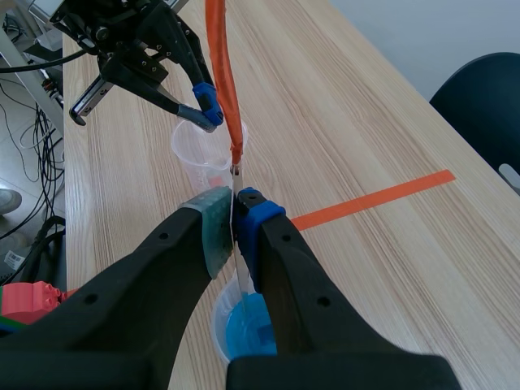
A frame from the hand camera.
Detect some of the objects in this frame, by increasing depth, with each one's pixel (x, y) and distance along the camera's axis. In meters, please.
- blue plastic object: [214, 114]; 0.234 m
- clear plastic cup: [252, 334]; 0.331 m
- red toy block: [25, 303]; 0.333 m
- clear plastic cup: [205, 158]; 0.492 m
- black chair: [481, 101]; 0.538 m

